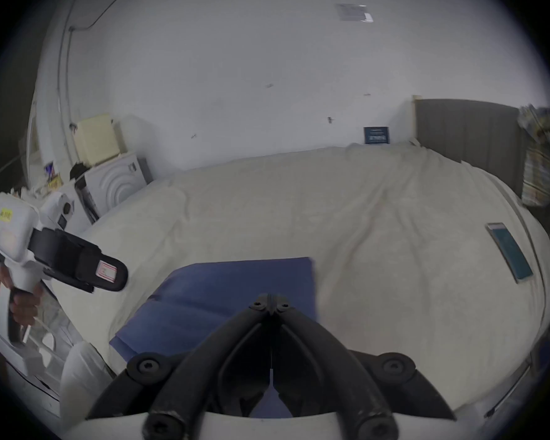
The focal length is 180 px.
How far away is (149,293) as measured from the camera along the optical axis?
0.249 metres

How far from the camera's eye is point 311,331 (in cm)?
7.0

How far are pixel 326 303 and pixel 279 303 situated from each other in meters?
0.139

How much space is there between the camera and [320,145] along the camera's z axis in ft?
3.513

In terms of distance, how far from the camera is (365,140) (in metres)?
0.993

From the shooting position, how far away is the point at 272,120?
103.6cm

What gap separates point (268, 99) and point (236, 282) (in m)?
1.133

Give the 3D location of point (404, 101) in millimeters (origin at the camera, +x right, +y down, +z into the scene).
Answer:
(859, -768, 782)

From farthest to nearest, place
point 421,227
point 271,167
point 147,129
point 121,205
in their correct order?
point 147,129
point 121,205
point 271,167
point 421,227

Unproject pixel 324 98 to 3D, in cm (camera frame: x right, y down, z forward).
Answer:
(31.6, -75.1, 90.6)

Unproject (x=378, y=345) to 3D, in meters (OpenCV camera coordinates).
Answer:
(0.114, 0.138, 0.140)

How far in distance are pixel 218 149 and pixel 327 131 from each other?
0.780m

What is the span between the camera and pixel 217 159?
4.072ft

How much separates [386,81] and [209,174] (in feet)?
4.109

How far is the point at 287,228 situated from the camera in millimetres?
354

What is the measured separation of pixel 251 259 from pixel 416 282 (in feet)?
0.863

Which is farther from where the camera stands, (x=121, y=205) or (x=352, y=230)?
(x=121, y=205)

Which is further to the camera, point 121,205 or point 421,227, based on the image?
point 121,205

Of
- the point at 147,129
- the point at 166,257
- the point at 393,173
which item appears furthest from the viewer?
the point at 147,129

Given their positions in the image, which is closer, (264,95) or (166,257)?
(166,257)

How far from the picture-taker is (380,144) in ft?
3.023

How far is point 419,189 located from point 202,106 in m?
1.346

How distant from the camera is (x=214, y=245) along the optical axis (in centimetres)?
34.8
